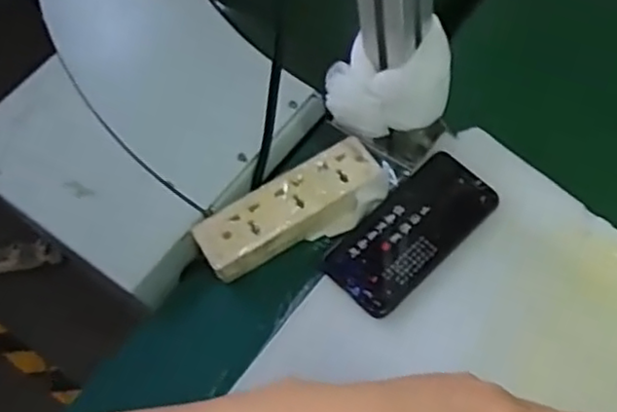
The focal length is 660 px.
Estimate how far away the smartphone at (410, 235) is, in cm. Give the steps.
Opposite edges: (347, 295), (471, 171)
True span parallel to the image plane ≈ 15.2 cm
Span in pixels = √((471 - 347)² + (295 - 171)²) = 175 px
Distance = focal length · true span / span in pixels = 660 · 15.2 / 175 = 57.3 cm
